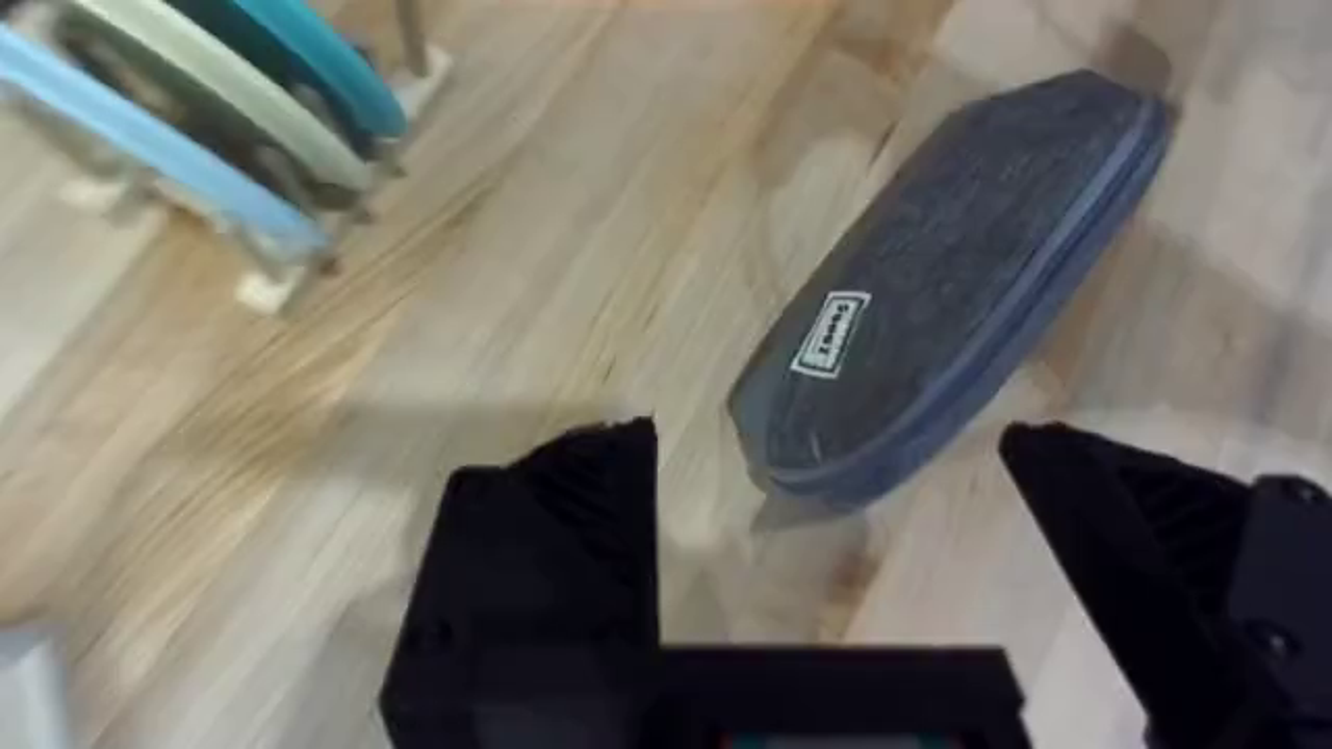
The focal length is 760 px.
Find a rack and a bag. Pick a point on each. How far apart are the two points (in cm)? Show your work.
Rack: pixel (271, 288), depth ~ 27.6 cm
Bag: pixel (958, 271), depth ~ 27.5 cm
Offset in the image plane ~ 24.9 cm
Depth offset = 27.6 - 27.5 = 0.1 cm
Straight-line distance = sqrt(offset in the image plane**2 + depth offset**2) = sqrt(24.9**2 + 0.1**2) = 24.9 cm
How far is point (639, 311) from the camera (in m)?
0.323
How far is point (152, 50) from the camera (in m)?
0.188
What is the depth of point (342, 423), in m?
0.291
